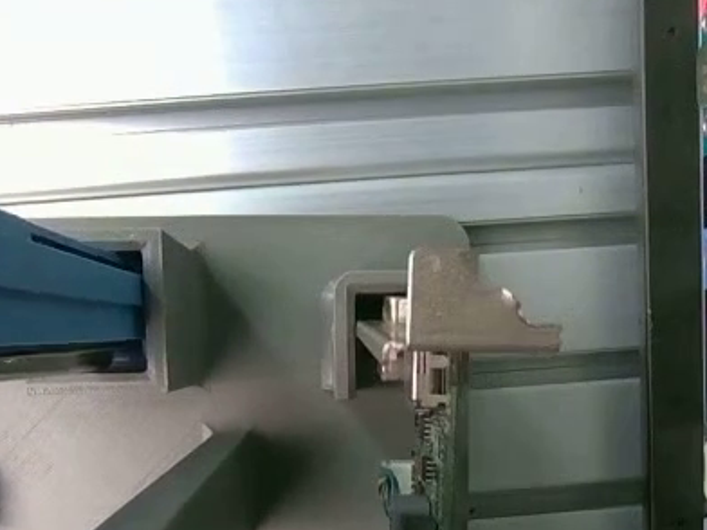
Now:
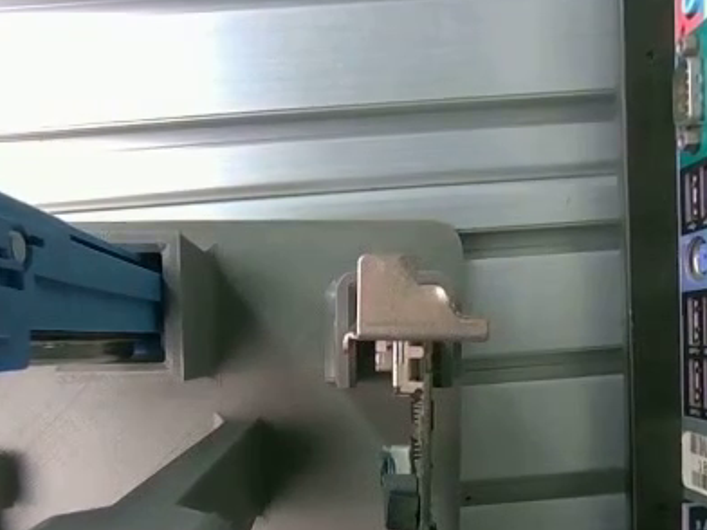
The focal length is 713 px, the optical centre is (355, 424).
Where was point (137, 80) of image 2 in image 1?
[116, 62]
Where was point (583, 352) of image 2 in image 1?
[595, 354]
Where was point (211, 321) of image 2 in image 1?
[198, 324]
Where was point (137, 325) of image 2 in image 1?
[115, 333]
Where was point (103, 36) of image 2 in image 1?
[78, 15]
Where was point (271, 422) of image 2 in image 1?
[264, 434]
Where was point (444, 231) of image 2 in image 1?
[451, 225]
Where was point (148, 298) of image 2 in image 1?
[127, 302]
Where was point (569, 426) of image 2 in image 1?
[582, 433]
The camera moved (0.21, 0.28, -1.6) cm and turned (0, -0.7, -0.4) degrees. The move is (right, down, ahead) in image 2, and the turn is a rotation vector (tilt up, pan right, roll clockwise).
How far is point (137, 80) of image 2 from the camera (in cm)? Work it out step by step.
Match in image 1: (116, 62)
Lens distortion: small
Without the rotation = (116, 62) rotated by (0, 0.7, 0.4) degrees = (128, 62)
Shift in y = 62 - 80 = -18 px
Pixels from centre = 62 - 424 = -362 px
Depth = (focal length × move down - pixels from centre × move ahead) / shift = (713 × 0.28 - (-362) × (-1.6)) / (-18) = (199.64 - 579.2) / (-18) = -379.56 / (-18) = 21.1 cm
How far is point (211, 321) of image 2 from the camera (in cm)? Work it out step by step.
Match in image 1: (198, 324)
Lens distortion: small
Without the rotation = (198, 324) rotated by (0, 0.7, 0.4) degrees = (208, 323)
Shift in x = 208 - 211 = -3 px, too small to triangulate
Depth ≈ 21.3 cm
